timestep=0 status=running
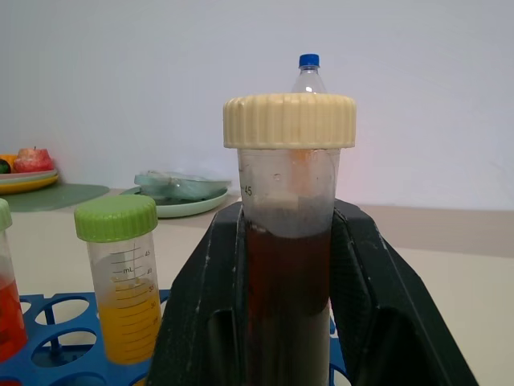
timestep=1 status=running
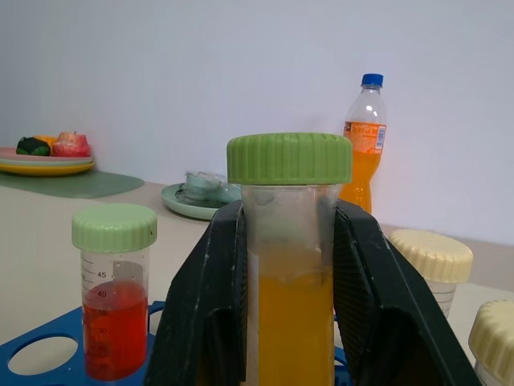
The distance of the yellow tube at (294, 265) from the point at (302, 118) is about 20.9 in.
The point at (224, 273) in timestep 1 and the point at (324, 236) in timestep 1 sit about 1.3 in from each other.
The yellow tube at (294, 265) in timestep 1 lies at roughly 3.3 in from the camera.
